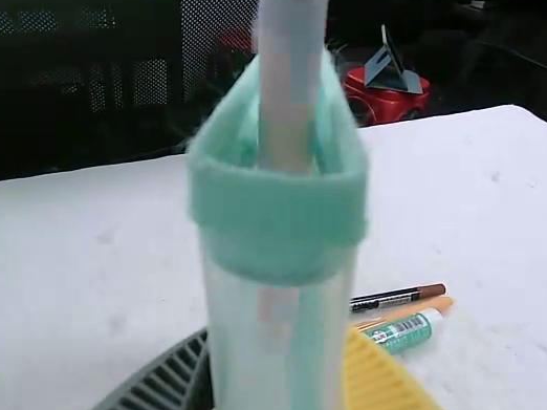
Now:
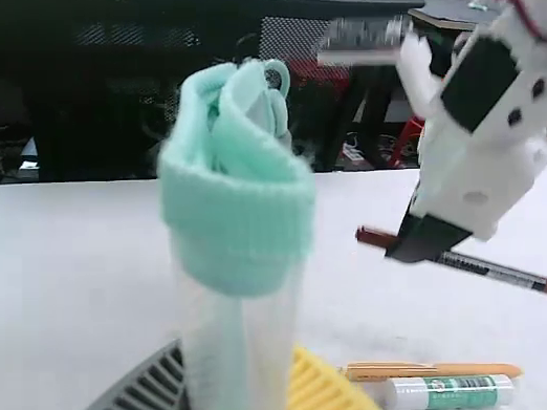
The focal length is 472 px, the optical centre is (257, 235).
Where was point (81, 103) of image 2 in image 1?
[0, 98]
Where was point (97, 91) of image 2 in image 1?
[16, 84]
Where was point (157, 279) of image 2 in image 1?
[96, 268]
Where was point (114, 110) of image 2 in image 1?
[37, 102]
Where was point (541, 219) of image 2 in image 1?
[470, 164]
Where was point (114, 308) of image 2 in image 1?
[53, 304]
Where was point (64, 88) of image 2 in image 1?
out of view
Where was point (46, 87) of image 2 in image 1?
out of view
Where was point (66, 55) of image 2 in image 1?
out of view
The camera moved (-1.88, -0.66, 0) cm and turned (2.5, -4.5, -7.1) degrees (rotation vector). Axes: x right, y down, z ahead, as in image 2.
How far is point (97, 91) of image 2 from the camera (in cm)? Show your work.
Match in image 1: (16, 84)
Lens distortion: small
Corrected for the turn = (16, 84) rotated by (-2.5, 4.5, 7.1) degrees = (82, 86)
Disparity in x = 82 - 97 = -15 px
Pixels from centre = 82 - 257 = -175 px
Depth = (focal length * move right - pixels from centre * move ahead) / disparity = (472 * (-1.88) - (-175) * 0) / (-15) = (-887.36 - 0) / (-15) = -887.36 / (-15) = 59.2 cm
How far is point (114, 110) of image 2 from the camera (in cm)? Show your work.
Match in image 1: (37, 102)
Lens distortion: small
Corrected for the turn = (37, 102) rotated by (-2.5, 4.5, 7.1) degrees = (99, 105)
Disparity in x = 99 - 114 = -15 px
Pixels from centre = 99 - 257 = -158 px
Depth = (focal length * move right - pixels from centre * move ahead) / disparity = (472 * (-1.88) - (-158) * 0) / (-15) = (-887.36 - 0) / (-15) = -887.36 / (-15) = 59.2 cm
